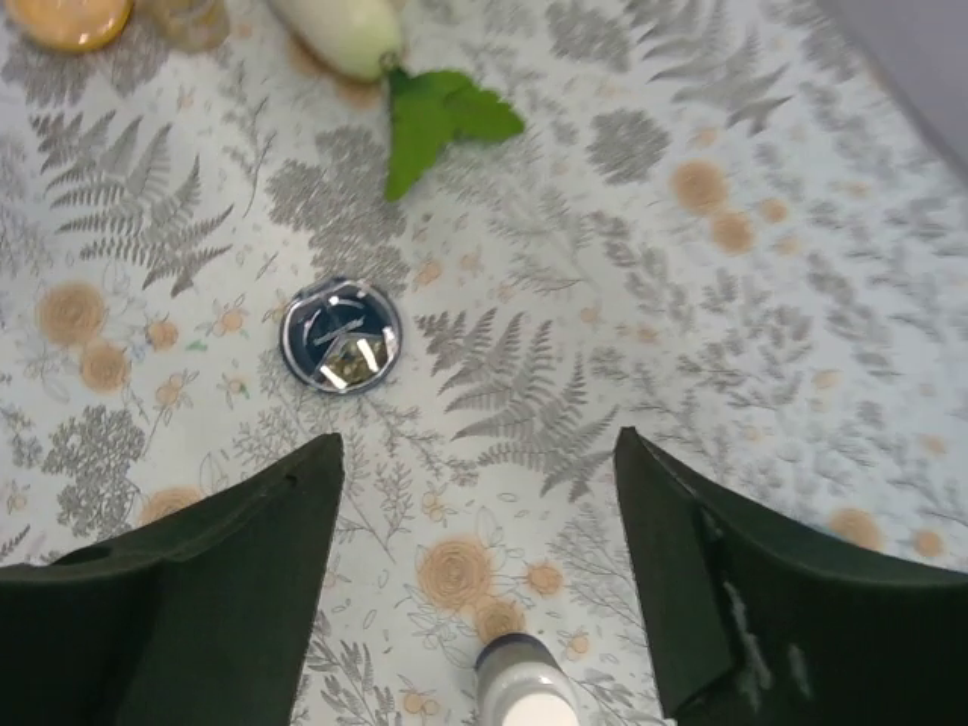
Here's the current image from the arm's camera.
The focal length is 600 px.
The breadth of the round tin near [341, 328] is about 7.2 centimeters.
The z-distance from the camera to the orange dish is 38.4 centimeters.
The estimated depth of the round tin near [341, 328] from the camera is 36.4 centimeters.
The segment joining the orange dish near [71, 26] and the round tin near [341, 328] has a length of 27.1 centimeters.
